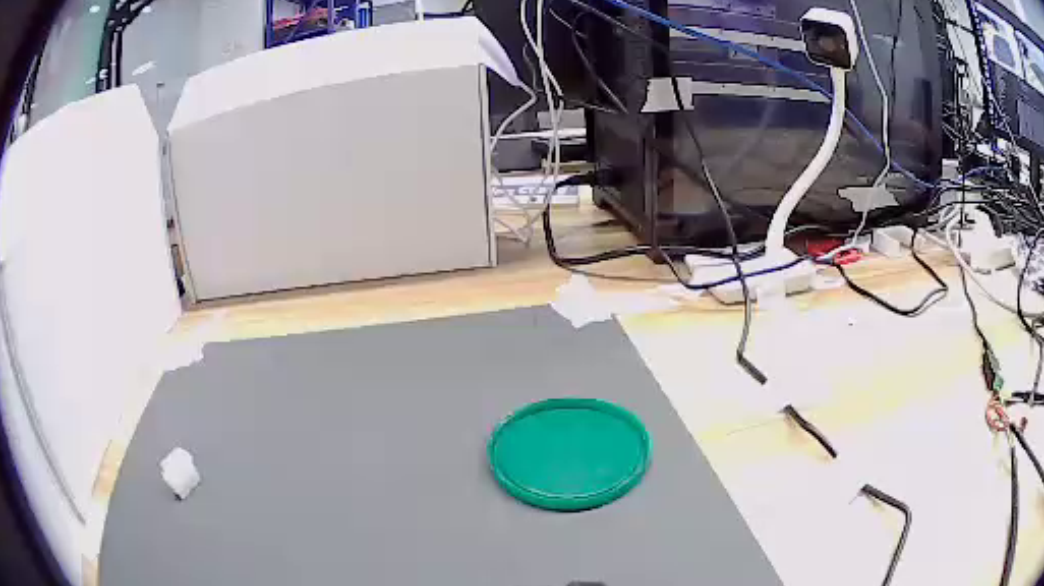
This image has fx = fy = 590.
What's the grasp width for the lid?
roughly 8.3cm

